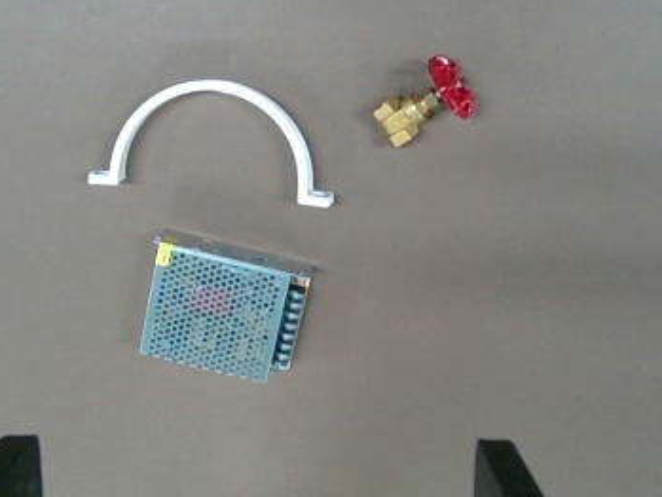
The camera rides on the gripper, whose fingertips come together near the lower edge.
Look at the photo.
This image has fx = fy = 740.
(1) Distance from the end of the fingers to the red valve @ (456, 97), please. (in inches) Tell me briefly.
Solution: 16.7 inches, roughly.
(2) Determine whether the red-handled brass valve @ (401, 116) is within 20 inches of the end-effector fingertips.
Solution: Yes.
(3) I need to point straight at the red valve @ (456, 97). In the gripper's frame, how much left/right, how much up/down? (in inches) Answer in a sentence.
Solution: The sideways and vertical offset from the gripper's axis to the red valve @ (456, 97) is 4.8 inches to the right and 4.1 inches up.
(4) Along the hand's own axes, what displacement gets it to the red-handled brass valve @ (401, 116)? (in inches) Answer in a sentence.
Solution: Shift 3.3 inches to the right, 3.6 inches up and 16.2 inches forward.
